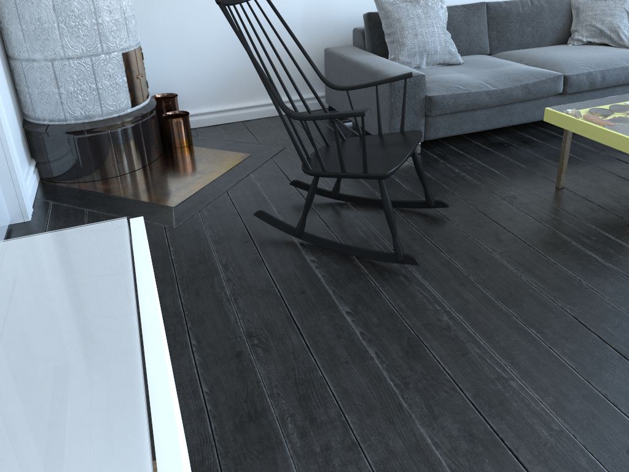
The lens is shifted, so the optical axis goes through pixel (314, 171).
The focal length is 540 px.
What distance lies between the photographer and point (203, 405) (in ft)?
4.99

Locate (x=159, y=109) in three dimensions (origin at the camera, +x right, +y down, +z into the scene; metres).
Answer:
(-1.01, -0.40, 3.51)

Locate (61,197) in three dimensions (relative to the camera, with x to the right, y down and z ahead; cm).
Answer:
(-133, 14, 284)

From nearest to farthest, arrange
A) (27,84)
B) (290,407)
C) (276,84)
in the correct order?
(290,407)
(27,84)
(276,84)

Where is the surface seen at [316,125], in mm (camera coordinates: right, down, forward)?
(7, -209, 2436)

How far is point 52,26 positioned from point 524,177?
2522mm

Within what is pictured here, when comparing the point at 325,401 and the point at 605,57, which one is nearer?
the point at 325,401

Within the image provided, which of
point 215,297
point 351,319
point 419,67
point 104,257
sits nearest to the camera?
point 351,319

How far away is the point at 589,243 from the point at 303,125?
4.23 feet

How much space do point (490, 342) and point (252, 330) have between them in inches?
30.3

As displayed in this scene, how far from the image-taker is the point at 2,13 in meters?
2.74

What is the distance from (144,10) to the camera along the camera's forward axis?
11.3 feet

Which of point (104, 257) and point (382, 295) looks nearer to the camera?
point (382, 295)

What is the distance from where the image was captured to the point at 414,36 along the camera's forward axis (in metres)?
3.40

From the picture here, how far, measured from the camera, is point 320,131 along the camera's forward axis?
96.2 inches

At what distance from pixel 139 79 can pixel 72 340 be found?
289 inches

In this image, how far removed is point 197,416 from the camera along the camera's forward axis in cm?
149

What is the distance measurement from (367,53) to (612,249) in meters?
1.95

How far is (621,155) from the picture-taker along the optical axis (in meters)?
3.02

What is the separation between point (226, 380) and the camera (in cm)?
161

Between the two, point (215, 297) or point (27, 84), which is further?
point (27, 84)

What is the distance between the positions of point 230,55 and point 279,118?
0.57m

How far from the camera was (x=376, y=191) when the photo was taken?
2.75 meters
